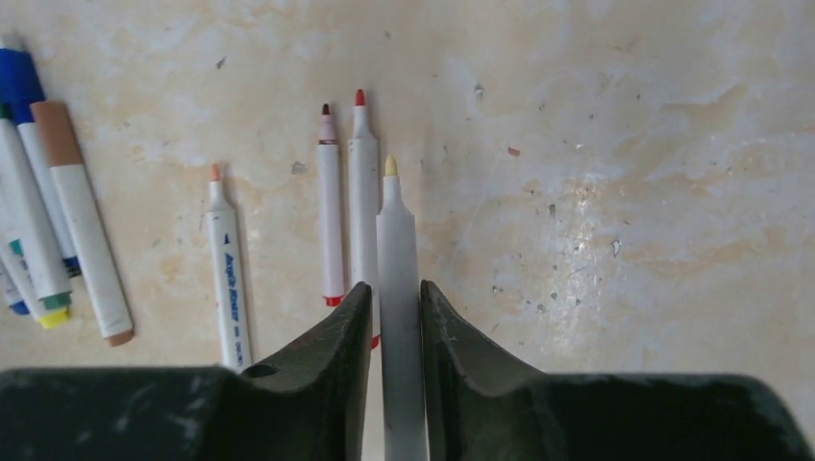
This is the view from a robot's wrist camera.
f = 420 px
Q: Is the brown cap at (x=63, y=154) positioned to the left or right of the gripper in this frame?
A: Left, as far as I can tell.
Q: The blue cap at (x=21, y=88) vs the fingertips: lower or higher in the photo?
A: The blue cap at (x=21, y=88) is higher in the photo.
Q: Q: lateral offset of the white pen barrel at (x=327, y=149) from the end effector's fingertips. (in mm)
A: Just about 30 mm to the left.
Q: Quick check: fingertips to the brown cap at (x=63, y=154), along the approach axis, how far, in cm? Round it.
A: Around 8 cm to go.
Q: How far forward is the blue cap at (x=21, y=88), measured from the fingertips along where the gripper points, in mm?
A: The blue cap at (x=21, y=88): 96 mm.
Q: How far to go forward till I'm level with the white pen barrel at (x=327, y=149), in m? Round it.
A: About 0.06 m along the axis.
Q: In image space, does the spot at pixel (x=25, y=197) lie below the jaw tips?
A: No.
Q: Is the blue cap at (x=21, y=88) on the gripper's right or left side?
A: I'd say left.
